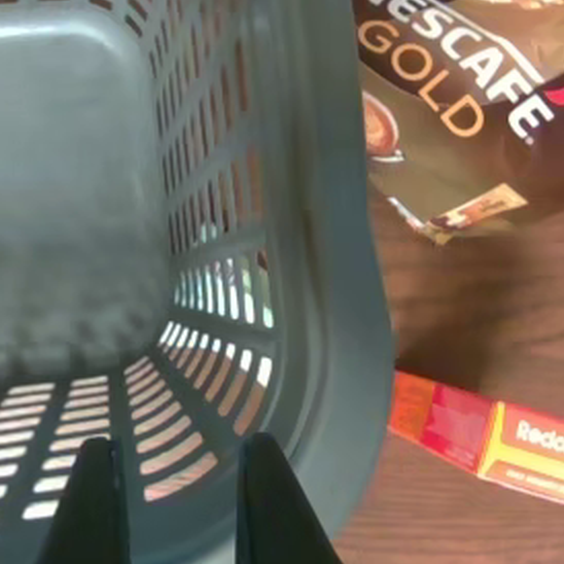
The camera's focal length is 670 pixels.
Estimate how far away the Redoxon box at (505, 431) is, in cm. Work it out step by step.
Physical size ≈ 3.8 cm
Opposite edges: (490, 481), (514, 404)
Size in pixels = √((514 - 490)² + (481 - 404)²) = 81 px
Distance = focal length × physical size / size in pixels = 670 × 3.8 / 81 = 31.4 cm
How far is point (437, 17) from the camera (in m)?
0.322
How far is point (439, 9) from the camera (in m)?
0.316
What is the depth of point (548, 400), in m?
0.467
